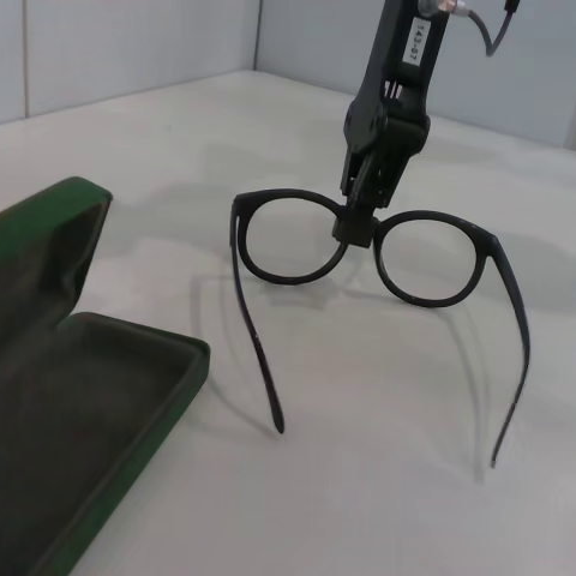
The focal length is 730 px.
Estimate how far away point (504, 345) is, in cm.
39.4
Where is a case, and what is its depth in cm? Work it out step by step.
Location: (66, 433)
Edge pixels: (83, 552), (84, 180)
Size in pixels = sqrt((84 - 83)^2 + (552 - 180)^2) = 372 px
Physical size: about 13.4 cm
Distance = focal length * physical size / size in pixels = 730 * 13.4 / 372 = 26.3 cm
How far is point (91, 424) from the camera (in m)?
0.267
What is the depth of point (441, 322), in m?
0.405
